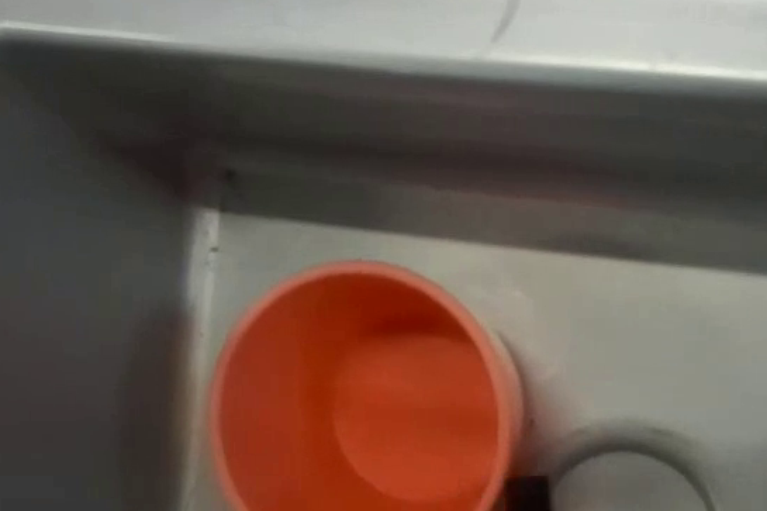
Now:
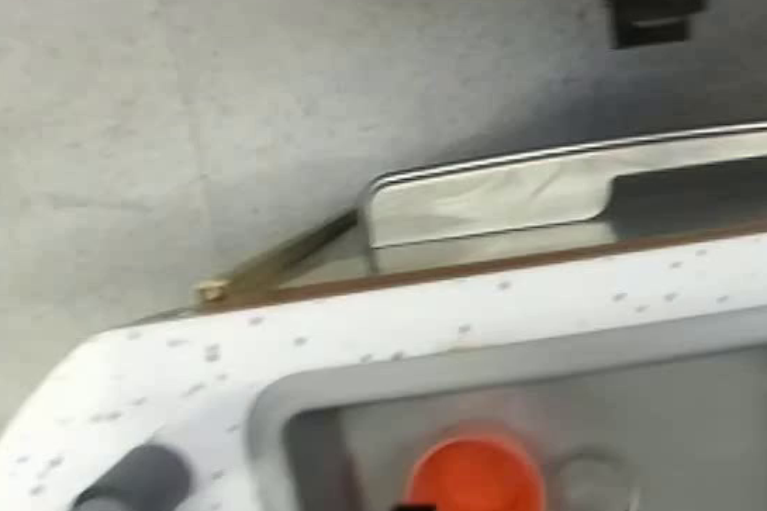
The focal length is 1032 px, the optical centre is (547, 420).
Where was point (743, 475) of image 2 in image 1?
out of view
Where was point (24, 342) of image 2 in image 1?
hidden
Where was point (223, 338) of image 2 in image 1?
out of view
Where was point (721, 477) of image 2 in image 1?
out of view
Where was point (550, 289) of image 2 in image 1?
out of view
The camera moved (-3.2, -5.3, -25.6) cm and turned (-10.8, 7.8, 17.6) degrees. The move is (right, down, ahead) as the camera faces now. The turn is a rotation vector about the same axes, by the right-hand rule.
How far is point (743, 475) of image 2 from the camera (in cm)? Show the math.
Same point in image 1: out of view, so can't triangulate
Estimated depth ≈ 47.3 cm
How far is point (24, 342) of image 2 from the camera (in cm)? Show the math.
Same point in image 1: hidden, so can't triangulate
Estimated depth ≈ 106.4 cm
